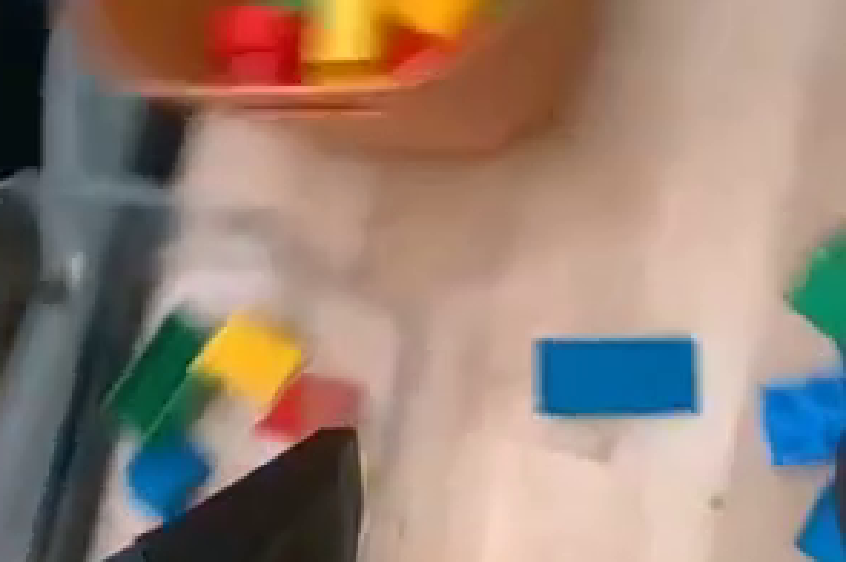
[request] If the small blue block at pixel (600, 377) should be pushed away from the small yellow block at pixel (250, 356), do the fingers go on its left or right side in the camera image?
a. left
b. right
[reply] a
[request] Name the side of the small blue block at pixel (600, 377) where the small yellow block at pixel (250, 356) is, right or left.
a. right
b. left
[reply] b
